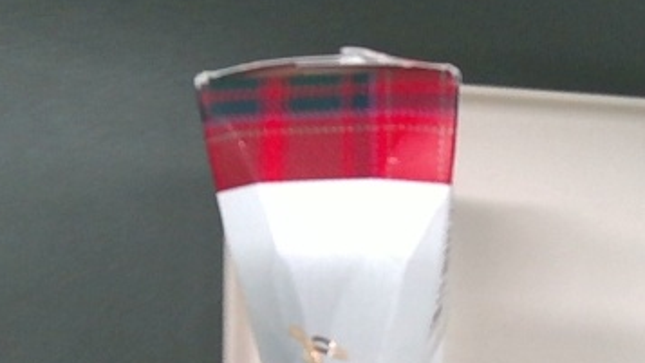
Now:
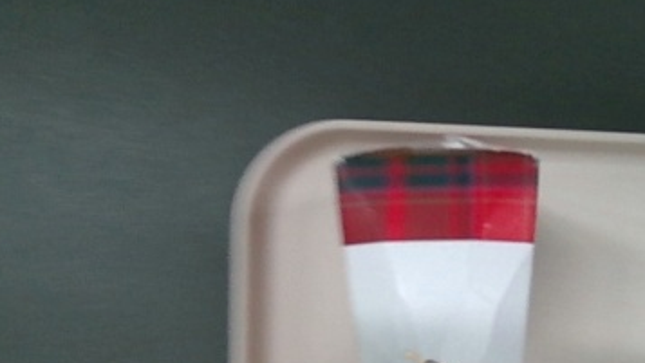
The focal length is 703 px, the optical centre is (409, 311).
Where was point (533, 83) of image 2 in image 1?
[470, 48]
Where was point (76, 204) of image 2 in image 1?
[104, 137]
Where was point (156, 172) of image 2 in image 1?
[169, 112]
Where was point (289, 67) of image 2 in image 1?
[277, 29]
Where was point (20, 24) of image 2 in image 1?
out of view
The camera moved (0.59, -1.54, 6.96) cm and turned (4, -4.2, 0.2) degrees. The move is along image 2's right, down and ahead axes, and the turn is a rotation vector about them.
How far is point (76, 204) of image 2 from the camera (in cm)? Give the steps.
Same point in image 1: (104, 137)
Lens distortion: small
Without the rotation = (104, 137) rotated by (-4, 4.2, -0.2) degrees = (167, 193)
Disparity in x = 167 − 76 = 91 px
Pixels from centre = 167 − 409 = -242 px
Depth = (focal length × move right − pixels from centre × move ahead) / disparity = (703 × 0.59 − (-242) × 6.96) / 91 = (414.77 − (-1684.32)) / 91 = 2099.09 / 91 = 23.1 cm
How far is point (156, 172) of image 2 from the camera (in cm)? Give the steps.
Same point in image 1: (169, 112)
Lens distortion: small
Without the rotation = (169, 112) rotated by (-4, 4.2, -0.2) degrees = (228, 168)
Disparity in x = 228 − 156 = 72 px
Pixels from centre = 228 − 409 = -181 px
Depth = (focal length × move right − pixels from centre × move ahead) / disparity = (703 × 0.59 − (-181) × 6.96) / 72 = (414.77 − (-1259.76)) / 72 = 1674.53 / 72 = 23.3 cm
